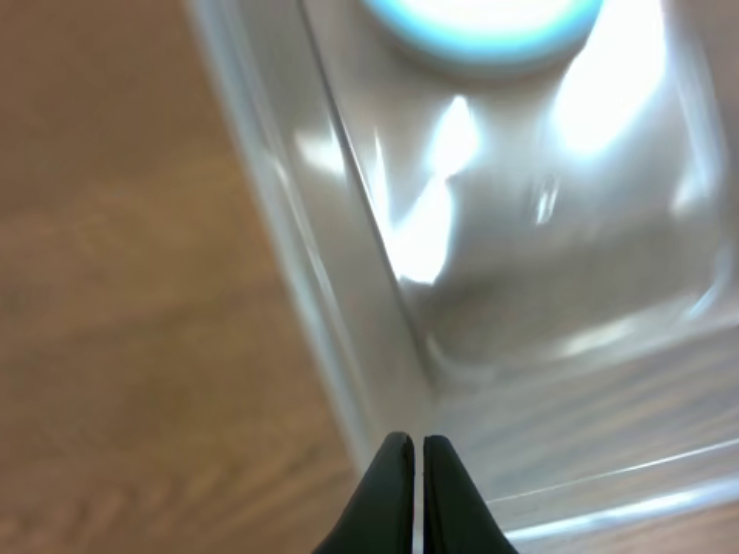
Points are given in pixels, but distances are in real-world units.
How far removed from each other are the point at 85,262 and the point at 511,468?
0.809ft

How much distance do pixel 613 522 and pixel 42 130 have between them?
0.354 metres

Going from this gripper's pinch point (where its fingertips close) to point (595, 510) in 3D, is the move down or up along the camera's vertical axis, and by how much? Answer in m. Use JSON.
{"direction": "down", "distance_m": 0.084}

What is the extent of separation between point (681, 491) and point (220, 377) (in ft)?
0.789

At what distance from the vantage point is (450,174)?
23.4cm

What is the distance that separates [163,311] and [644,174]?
0.248 m

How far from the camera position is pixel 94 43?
0.262 m

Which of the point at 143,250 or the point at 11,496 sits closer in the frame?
the point at 143,250

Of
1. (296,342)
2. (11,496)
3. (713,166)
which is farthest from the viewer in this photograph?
(11,496)

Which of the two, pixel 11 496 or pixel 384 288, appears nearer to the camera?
pixel 384 288

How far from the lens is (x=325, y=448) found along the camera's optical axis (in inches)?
10.43

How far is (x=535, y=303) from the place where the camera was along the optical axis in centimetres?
23.3

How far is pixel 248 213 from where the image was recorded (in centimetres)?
25.7

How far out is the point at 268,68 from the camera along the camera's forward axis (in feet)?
0.806

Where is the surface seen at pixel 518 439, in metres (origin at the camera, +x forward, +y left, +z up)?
(0.243, -0.074, -0.081)

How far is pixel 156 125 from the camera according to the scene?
26.1 centimetres

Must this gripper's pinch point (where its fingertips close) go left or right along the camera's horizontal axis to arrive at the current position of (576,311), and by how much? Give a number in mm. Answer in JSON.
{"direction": "right", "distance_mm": 90}

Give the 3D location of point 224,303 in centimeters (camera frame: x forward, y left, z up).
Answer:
(26.6, 7.4, -1.4)

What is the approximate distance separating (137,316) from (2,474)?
5.19 inches

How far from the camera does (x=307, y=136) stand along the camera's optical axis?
0.246m

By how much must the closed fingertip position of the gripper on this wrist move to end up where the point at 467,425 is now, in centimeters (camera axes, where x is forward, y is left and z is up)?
(15.3, -4.1, -4.1)

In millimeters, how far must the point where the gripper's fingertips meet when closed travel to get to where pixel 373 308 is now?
156

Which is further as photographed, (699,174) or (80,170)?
(80,170)

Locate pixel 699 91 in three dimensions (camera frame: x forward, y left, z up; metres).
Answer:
(0.207, -0.146, 0.083)

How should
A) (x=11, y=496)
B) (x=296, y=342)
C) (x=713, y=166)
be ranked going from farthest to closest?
(x=11, y=496) → (x=296, y=342) → (x=713, y=166)

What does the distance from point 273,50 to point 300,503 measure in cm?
23.2

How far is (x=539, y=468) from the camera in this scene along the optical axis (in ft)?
0.797
